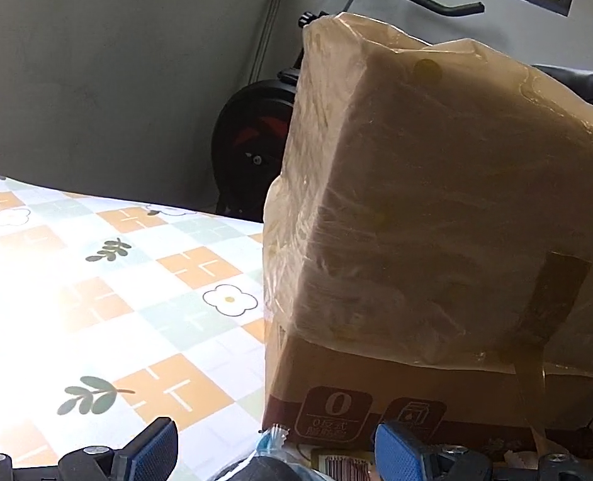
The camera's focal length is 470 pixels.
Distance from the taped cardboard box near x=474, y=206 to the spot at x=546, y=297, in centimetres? 6.3 centimetres
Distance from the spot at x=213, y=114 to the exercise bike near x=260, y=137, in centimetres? 27.1 centimetres
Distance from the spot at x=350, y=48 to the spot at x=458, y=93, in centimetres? 4.3 centimetres
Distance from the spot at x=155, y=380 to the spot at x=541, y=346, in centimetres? 22.5 centimetres
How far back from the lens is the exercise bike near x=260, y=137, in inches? 49.9 inches
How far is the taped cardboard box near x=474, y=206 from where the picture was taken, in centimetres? 17.7 centimetres
